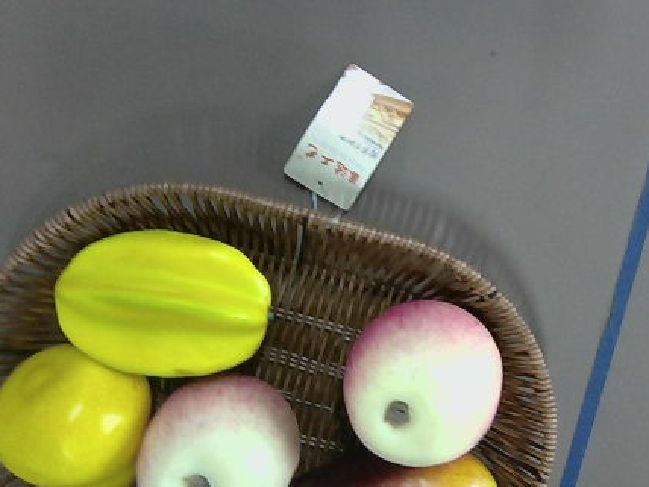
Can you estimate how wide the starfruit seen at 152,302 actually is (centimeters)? 10.0
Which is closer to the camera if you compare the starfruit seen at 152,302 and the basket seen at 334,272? starfruit
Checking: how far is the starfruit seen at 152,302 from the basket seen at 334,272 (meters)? 0.099
